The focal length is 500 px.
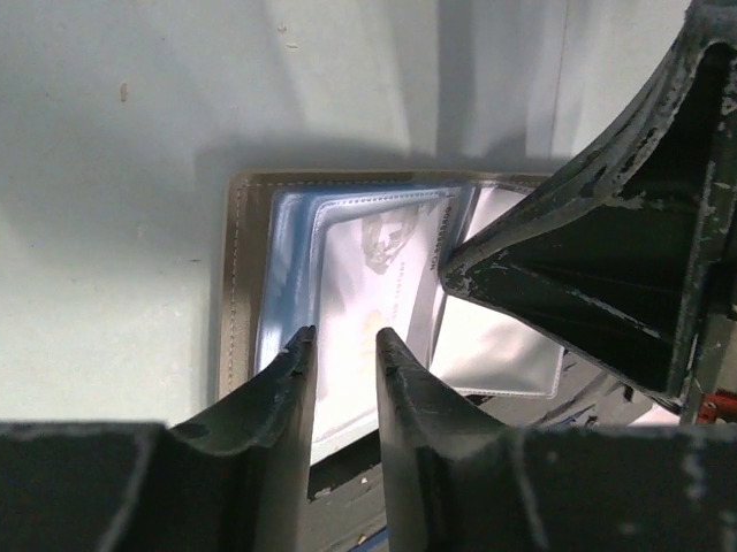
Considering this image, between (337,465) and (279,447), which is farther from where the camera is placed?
(337,465)

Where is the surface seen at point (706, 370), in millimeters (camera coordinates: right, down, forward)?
(72, 20, 107)

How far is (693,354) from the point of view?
114 millimetres

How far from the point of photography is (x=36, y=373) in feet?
0.420

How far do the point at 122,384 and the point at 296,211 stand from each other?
7.3 centimetres

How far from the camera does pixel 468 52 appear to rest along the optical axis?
14.7 centimetres

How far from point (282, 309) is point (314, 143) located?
0.160ft

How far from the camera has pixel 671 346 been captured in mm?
129

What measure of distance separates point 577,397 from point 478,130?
0.196m

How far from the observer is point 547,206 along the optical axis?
130 millimetres

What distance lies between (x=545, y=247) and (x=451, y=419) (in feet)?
0.255

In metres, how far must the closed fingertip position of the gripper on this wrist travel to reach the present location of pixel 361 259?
0.025

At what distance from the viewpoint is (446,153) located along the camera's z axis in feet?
0.529

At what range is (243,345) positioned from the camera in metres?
0.151

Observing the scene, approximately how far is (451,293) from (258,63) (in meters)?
0.101

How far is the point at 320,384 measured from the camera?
0.547 ft

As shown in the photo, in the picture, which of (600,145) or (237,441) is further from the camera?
(600,145)

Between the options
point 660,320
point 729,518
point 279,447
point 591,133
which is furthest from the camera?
point 591,133

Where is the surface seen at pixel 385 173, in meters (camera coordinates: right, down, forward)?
(0.005, -0.032, 0.152)

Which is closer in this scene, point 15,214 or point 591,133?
point 15,214

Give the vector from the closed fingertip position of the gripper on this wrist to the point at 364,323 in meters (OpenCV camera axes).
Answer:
(0.005, -0.003, 0.017)

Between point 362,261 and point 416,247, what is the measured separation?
21mm

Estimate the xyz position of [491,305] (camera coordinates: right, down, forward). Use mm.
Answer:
(42, 10, 171)

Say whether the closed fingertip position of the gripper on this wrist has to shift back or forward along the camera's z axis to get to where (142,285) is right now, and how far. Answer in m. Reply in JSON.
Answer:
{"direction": "back", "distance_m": 0.018}

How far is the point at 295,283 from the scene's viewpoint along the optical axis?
14.3 centimetres

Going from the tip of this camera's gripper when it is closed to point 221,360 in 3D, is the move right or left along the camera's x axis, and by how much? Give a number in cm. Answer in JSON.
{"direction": "left", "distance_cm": 4.0}

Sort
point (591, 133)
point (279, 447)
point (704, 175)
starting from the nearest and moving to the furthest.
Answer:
point (279, 447)
point (704, 175)
point (591, 133)
